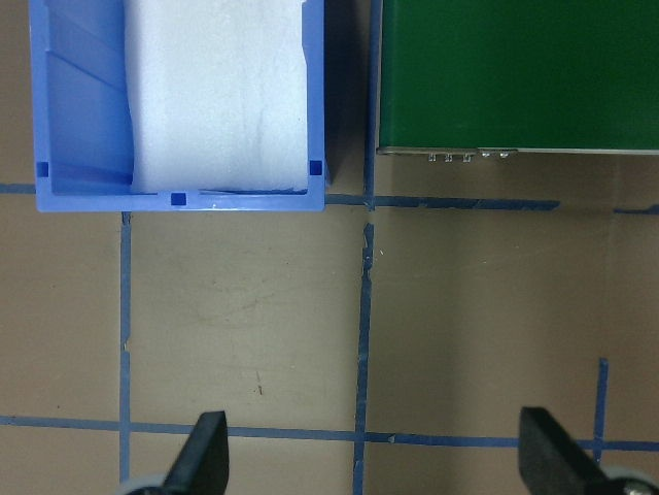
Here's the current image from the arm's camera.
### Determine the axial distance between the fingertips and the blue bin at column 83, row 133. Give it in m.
The blue bin at column 83, row 133 is 0.222m ahead.

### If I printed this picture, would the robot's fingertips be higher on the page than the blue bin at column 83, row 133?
No.

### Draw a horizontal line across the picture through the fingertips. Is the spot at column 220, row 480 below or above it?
The spot at column 220, row 480 appears below the fingertips in the picture.

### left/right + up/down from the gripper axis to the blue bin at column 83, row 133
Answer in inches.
Shift 8.1in to the left and 4.8in up.

